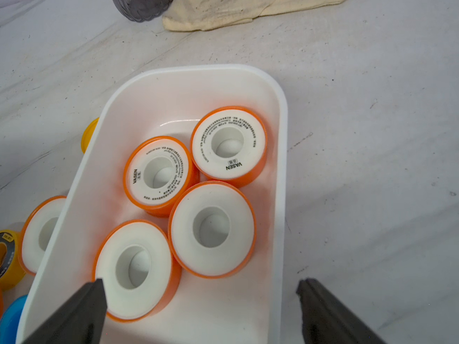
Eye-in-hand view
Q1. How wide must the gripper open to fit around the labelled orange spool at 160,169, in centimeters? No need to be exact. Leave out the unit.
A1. 7

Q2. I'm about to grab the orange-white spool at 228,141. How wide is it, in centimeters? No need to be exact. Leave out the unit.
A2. 7

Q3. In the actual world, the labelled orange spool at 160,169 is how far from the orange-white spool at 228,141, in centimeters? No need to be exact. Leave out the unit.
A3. 7

